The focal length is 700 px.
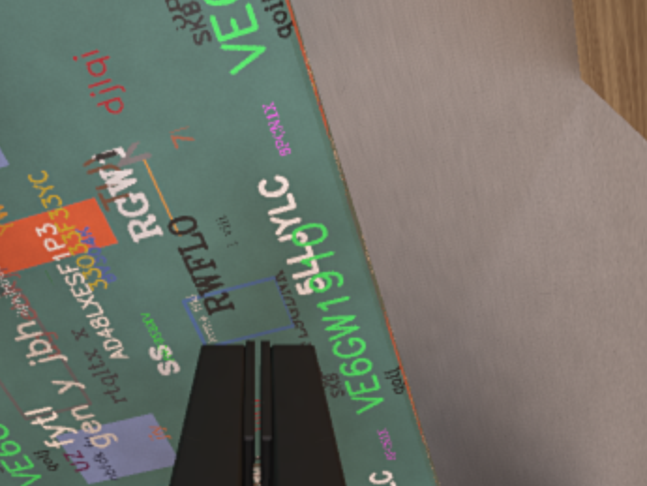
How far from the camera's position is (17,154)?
220 millimetres

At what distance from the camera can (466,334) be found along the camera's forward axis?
144.0cm

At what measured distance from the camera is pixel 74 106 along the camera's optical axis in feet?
0.69

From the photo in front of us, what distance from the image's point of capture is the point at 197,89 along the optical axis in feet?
0.70

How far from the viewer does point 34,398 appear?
281 mm

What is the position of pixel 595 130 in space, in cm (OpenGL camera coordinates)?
(44.6, 18.9, -120.3)

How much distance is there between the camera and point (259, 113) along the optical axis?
21.8 cm

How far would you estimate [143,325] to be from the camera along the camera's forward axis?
263 mm

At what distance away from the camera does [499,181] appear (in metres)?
1.25

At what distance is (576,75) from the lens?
114.5cm

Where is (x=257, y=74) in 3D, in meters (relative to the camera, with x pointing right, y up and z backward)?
(-0.020, 0.052, -0.211)

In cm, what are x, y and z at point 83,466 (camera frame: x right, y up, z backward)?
(-10.5, -9.7, -30.5)
